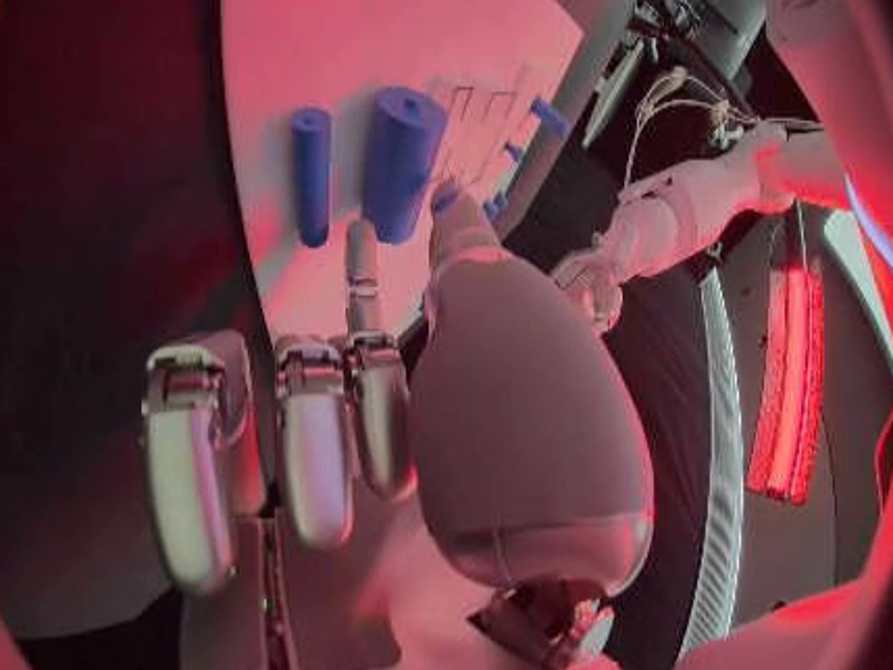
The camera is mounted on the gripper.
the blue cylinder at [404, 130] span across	3.0 cm.
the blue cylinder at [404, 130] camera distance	10.6 cm.
